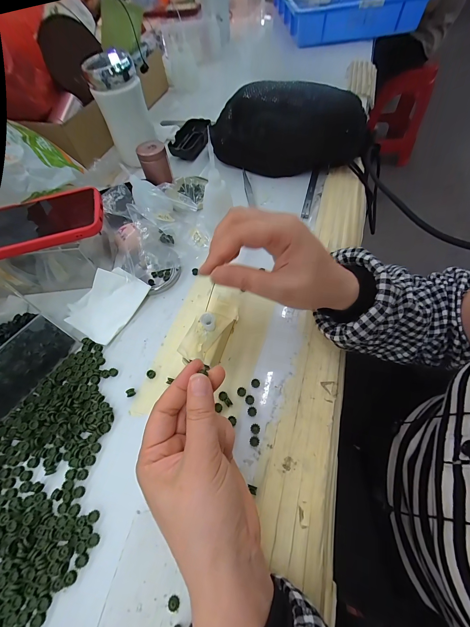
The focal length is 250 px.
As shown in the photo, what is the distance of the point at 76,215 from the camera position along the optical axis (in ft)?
1.78

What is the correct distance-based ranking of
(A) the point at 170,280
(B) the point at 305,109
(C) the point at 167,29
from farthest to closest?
1. (C) the point at 167,29
2. (B) the point at 305,109
3. (A) the point at 170,280

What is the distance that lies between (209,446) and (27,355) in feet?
0.74

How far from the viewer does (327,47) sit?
30.24 inches

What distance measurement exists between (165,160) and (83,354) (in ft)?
1.04

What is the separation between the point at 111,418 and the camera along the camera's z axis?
252 millimetres

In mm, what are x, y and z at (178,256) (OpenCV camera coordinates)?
(-79, -79, 353)

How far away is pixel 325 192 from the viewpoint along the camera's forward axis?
0.40m

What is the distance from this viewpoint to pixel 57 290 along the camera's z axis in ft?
1.12

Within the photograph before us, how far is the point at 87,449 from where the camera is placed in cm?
23.9

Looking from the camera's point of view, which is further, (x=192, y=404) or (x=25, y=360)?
(x=25, y=360)

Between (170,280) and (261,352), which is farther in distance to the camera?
(170,280)

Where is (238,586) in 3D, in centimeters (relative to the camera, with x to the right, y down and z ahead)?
(0.2, 14.7, 13.7)

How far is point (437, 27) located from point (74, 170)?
5.628 feet

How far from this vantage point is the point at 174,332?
30.0 centimetres

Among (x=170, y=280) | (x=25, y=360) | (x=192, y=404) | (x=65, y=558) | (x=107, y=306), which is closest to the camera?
(x=192, y=404)

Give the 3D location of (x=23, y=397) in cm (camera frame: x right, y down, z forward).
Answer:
(-22.3, 8.9, 26.9)

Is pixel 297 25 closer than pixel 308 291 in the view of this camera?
No

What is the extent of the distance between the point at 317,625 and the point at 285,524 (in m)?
0.06

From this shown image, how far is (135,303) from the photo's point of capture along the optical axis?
1.024 feet

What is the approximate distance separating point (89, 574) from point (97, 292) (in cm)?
26.3

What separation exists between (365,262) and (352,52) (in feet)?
3.32

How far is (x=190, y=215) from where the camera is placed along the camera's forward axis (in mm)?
392
